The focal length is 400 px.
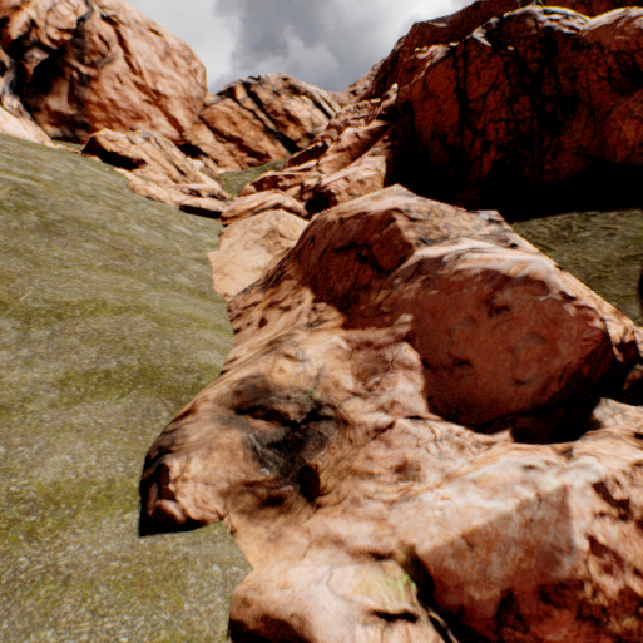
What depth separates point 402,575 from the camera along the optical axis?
19.7 feet

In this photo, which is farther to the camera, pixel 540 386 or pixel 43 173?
pixel 43 173

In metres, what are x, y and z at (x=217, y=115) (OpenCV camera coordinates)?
(-12.15, -24.45, 47.68)

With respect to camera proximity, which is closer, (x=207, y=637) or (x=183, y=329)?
(x=207, y=637)

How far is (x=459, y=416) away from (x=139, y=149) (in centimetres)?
3191

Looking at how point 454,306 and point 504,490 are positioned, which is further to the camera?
point 454,306

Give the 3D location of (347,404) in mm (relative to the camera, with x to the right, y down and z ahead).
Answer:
(613, 1804, 8898)

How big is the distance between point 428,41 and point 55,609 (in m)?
69.1

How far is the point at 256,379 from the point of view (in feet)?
31.2

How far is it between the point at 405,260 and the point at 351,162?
22841 mm

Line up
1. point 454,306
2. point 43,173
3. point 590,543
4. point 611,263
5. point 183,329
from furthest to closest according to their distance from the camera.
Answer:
point 43,173, point 611,263, point 183,329, point 454,306, point 590,543

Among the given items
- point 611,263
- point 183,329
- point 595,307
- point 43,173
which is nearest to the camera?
point 595,307

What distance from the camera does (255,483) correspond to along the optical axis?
8.19 meters

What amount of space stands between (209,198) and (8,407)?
2174 centimetres

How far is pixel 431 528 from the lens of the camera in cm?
629

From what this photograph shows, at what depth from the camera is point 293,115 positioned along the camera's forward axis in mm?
49362

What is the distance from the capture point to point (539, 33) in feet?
79.5

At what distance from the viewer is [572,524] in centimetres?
541

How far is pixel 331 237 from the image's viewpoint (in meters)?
13.0

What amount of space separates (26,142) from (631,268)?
109 ft

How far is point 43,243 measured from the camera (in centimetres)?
1425

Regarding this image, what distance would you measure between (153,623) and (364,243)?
9.41 m

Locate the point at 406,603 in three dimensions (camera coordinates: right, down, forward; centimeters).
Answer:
(122, 394, 570)
